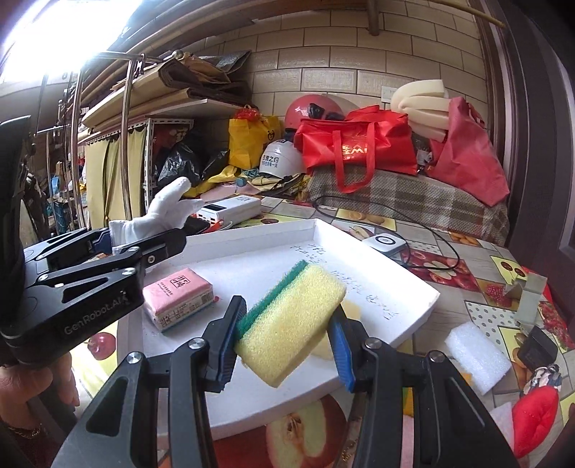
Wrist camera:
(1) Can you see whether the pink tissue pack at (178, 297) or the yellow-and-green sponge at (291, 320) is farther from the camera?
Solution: That would be the pink tissue pack.
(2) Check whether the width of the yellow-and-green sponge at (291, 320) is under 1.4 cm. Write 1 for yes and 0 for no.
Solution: 0
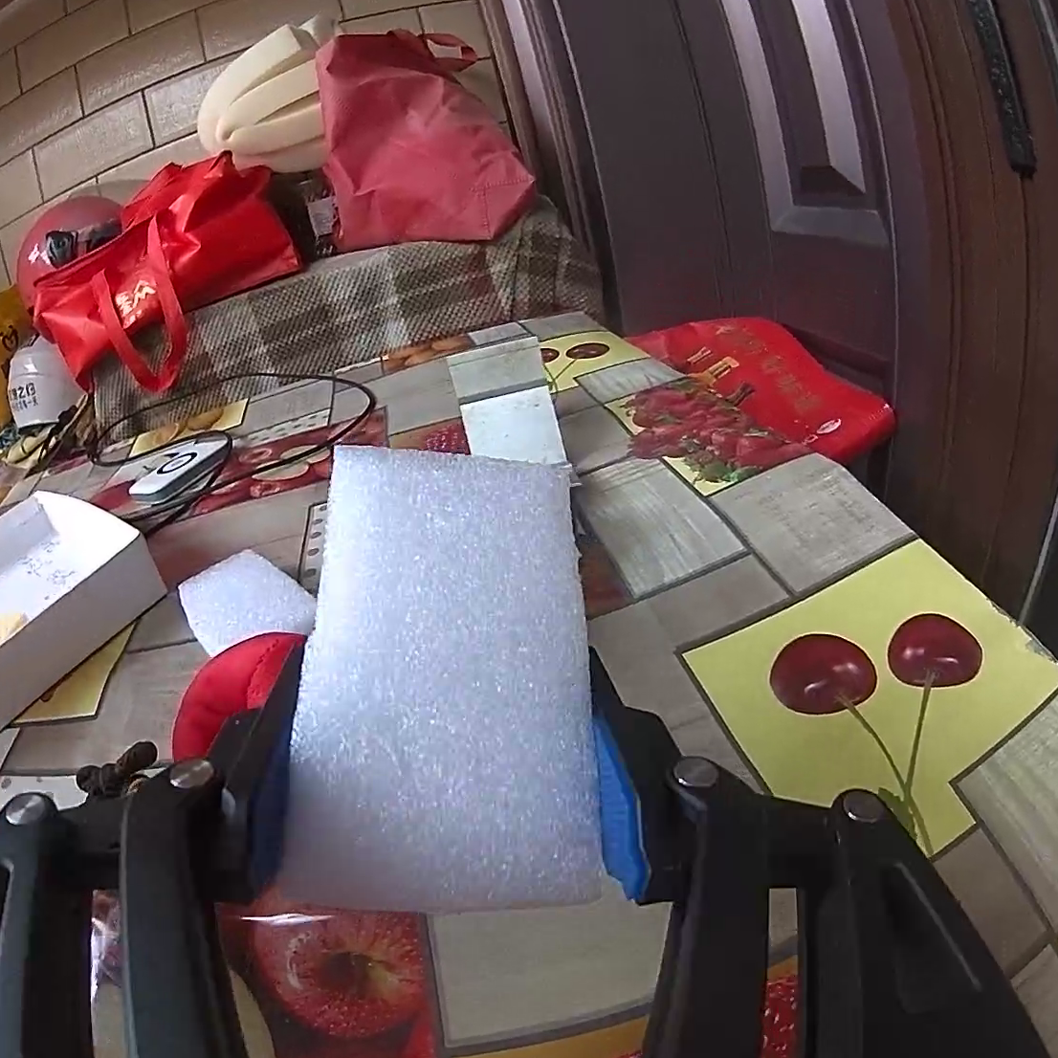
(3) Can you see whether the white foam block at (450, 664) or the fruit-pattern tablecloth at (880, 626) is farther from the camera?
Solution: That would be the fruit-pattern tablecloth.
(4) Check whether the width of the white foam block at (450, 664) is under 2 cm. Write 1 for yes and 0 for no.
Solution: 0
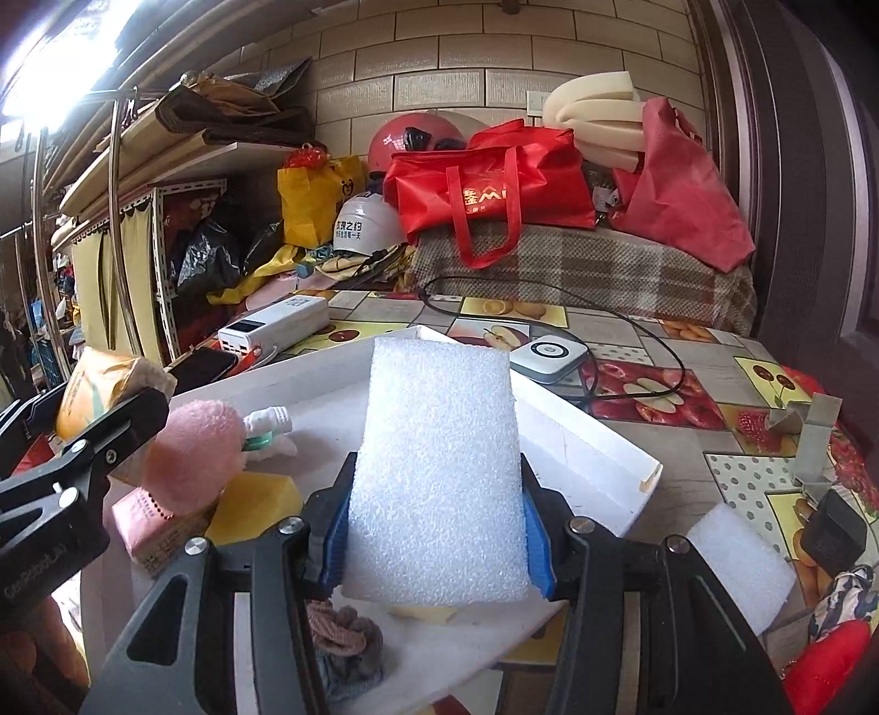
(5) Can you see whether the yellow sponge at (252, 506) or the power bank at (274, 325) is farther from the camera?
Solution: That would be the power bank.
